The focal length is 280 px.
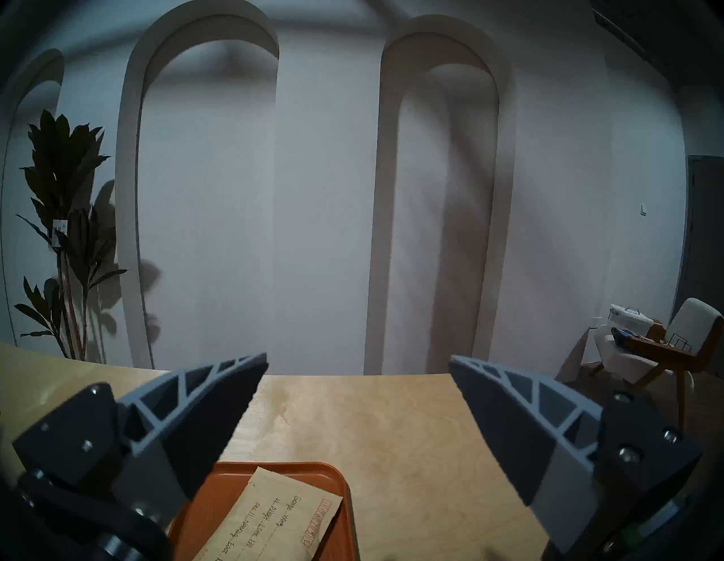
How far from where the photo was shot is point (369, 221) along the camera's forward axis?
4.662 ft

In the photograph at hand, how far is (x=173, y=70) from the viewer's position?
4.128ft

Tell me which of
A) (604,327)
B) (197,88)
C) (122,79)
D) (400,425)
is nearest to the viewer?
(400,425)

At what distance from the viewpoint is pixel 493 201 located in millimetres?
1696

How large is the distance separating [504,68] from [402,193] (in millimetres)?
1015

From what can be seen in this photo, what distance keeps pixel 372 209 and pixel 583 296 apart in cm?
163.1

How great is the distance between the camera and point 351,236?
1.423 meters

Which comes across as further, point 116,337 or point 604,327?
point 604,327

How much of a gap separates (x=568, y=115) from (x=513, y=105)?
42.7 cm

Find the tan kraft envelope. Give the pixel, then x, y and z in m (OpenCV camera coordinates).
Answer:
(271, 521), at (-0.080, 0.223, 0.216)

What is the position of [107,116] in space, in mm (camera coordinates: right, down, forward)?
(-1253, -808, 1076)

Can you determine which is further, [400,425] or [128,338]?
[128,338]

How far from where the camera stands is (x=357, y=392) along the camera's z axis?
0.462 meters

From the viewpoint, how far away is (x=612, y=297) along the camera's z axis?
183.7 cm

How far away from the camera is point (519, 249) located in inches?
62.69

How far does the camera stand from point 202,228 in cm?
145.7

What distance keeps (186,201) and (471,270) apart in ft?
5.788

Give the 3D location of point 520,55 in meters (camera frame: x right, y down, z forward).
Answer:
(0.987, -1.356, 1.385)
